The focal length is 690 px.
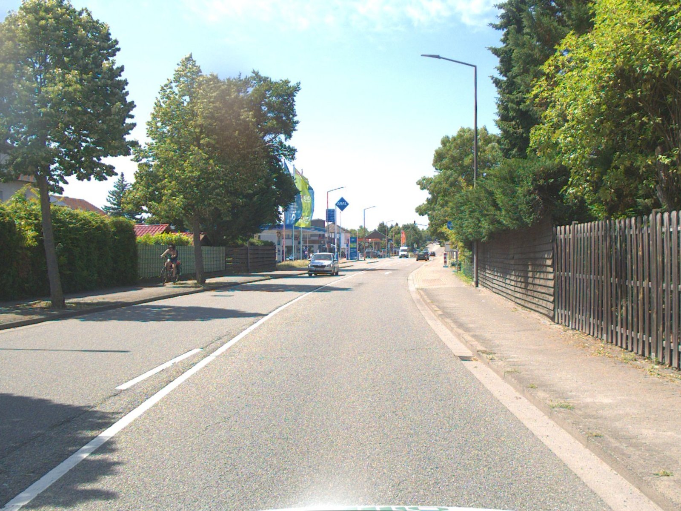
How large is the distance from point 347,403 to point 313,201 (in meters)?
70.3

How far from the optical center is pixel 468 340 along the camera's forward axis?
11460mm

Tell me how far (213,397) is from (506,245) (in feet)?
48.6

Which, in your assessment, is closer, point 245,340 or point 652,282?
point 652,282

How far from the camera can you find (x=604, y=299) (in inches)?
428

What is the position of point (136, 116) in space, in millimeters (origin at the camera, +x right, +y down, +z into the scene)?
(-5100, -3331, 17319)

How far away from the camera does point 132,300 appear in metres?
19.7

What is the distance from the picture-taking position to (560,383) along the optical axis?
753 centimetres

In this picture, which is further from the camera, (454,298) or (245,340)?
(454,298)

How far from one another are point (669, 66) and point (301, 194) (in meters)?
63.9

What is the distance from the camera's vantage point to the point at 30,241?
2011cm

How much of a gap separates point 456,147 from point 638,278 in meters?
39.4

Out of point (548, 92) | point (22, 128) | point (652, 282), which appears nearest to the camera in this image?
point (652, 282)

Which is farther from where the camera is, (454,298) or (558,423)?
(454,298)

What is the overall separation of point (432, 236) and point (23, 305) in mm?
35077

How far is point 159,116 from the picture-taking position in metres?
28.7

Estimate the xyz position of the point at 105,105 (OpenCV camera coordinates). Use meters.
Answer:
(-5.67, -3.44, 16.73)

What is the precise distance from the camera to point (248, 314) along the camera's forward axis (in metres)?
16.3

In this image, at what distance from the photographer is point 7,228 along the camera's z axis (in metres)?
19.5

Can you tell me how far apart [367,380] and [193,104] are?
23.6 m

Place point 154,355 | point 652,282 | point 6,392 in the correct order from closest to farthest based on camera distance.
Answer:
point 6,392 → point 652,282 → point 154,355

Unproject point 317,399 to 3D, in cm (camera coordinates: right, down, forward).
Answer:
(-23, 139, 695)

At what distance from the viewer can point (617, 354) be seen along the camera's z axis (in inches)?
365
